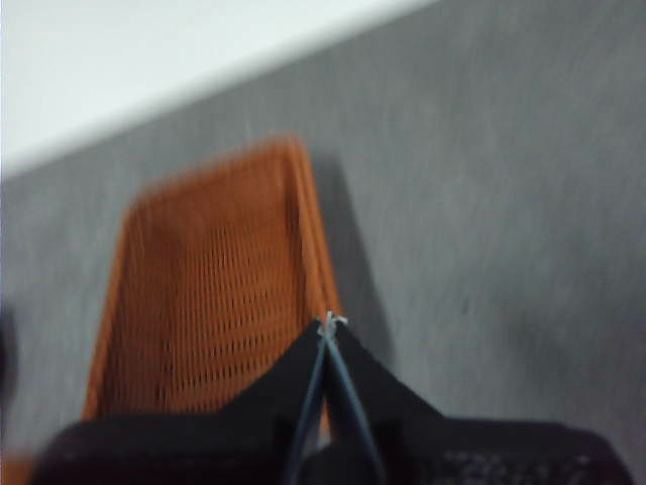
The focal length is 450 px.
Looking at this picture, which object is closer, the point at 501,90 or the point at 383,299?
the point at 383,299

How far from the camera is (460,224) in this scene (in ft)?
1.217

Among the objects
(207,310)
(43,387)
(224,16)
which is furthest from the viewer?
(224,16)

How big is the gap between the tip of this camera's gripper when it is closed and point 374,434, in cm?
6.4

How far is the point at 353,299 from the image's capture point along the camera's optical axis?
0.365m

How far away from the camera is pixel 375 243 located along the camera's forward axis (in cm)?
38.8

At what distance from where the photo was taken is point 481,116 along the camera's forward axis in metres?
0.427

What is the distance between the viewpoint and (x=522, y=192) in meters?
0.369

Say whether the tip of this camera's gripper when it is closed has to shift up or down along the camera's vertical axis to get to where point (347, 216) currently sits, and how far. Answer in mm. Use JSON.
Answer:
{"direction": "up", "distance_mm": 48}

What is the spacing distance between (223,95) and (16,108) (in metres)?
0.312

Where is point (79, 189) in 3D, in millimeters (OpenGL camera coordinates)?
(-337, 69, -612)

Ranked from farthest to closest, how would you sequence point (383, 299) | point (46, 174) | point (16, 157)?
point (16, 157) > point (46, 174) > point (383, 299)

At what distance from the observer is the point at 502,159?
0.393m

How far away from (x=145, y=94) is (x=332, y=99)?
12.85 inches

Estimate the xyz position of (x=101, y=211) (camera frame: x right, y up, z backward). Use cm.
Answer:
(-28.3, 3.6, -56.3)

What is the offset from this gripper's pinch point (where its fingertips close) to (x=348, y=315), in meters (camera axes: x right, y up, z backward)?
(0.014, -0.033, -0.224)

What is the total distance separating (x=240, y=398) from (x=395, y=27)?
1.867 ft

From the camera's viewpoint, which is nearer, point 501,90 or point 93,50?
point 501,90

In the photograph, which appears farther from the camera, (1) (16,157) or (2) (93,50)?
(1) (16,157)

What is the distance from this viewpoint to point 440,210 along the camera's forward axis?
0.385m

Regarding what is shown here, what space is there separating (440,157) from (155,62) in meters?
0.460

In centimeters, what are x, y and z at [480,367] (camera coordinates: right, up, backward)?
(10.0, -8.4, -30.5)

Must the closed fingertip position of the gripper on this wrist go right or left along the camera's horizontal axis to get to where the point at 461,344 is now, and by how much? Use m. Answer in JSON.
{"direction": "right", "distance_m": 0.091}

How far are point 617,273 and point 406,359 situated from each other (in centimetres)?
15.4

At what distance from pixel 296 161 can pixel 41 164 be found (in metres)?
0.504

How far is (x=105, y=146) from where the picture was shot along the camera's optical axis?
66.1 centimetres

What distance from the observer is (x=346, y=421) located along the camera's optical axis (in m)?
0.093
